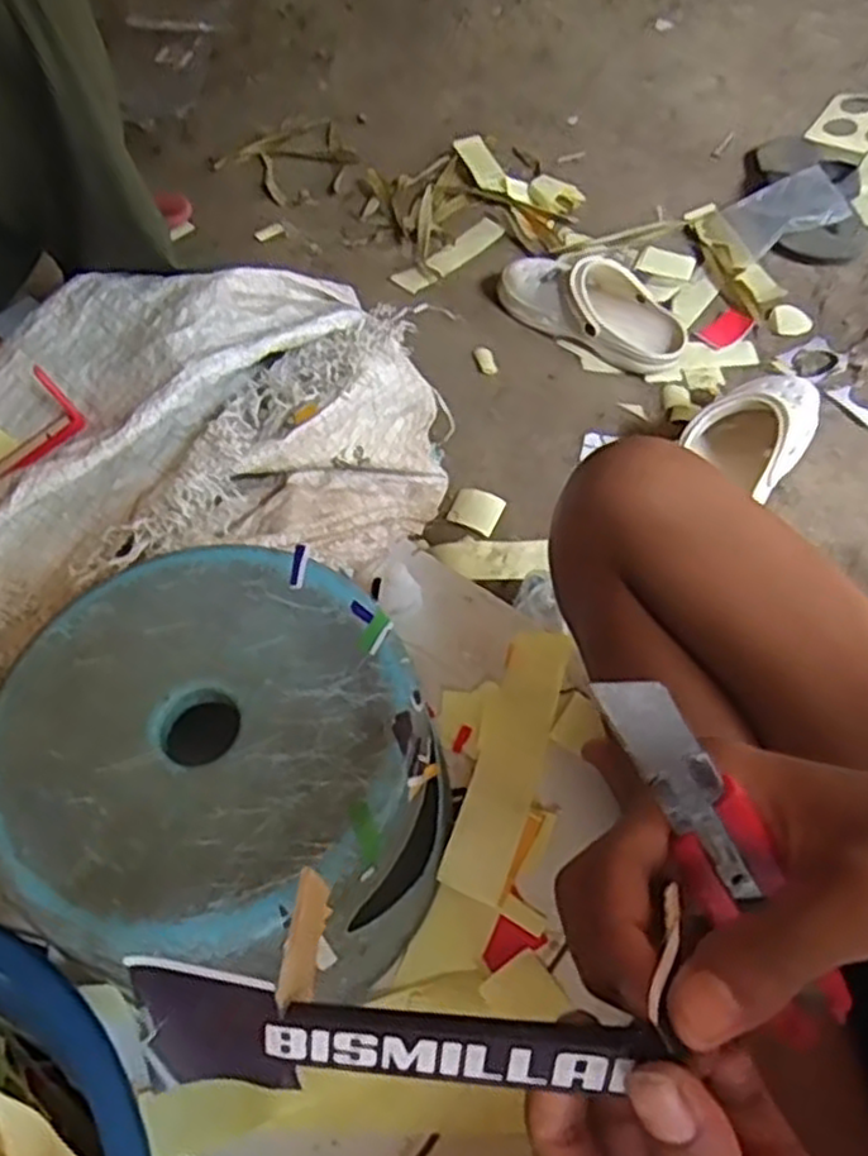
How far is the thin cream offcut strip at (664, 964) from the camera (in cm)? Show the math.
Edge pixels: (676, 883), (656, 1028)
Physical size across the line of sight ≈ 3.9 cm
Size in the image = √((676 - 656)² + (1028 - 883)²) = 146 px
Focal length ≈ 870 px
Depth = focal length · physical size / size in the image = 870 · 3.9 / 146 = 23.2 cm
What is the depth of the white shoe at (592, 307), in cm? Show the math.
Edge pixels: (509, 263), (686, 347)
Physical size across the line of sight ≈ 23.3 cm
Size in the image = √((686 - 509)² + (347 - 263)²) = 196 px
Depth = focal length · physical size / size in the image = 870 · 23.3 / 196 = 103.4 cm
